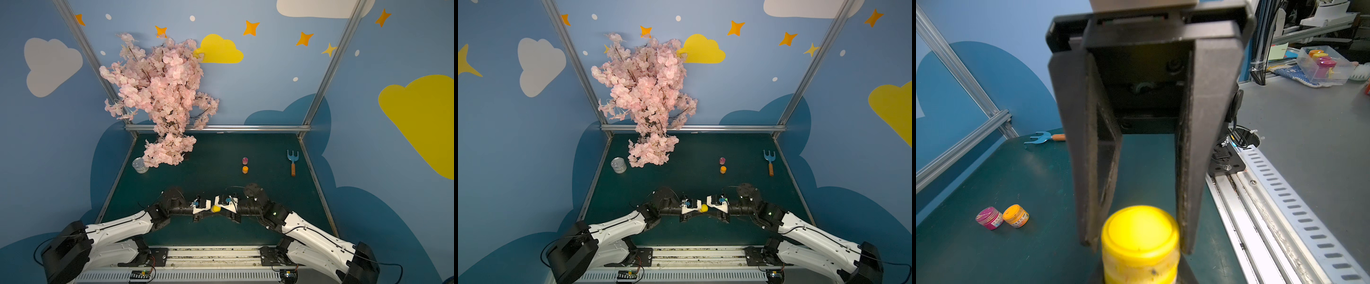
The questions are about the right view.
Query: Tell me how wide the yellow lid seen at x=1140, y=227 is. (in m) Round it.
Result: 0.03 m
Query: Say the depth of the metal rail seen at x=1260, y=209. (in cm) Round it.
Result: 26 cm
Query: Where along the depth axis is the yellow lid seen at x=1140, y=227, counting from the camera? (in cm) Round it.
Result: 7 cm
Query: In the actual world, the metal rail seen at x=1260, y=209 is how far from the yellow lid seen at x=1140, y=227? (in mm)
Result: 282 mm
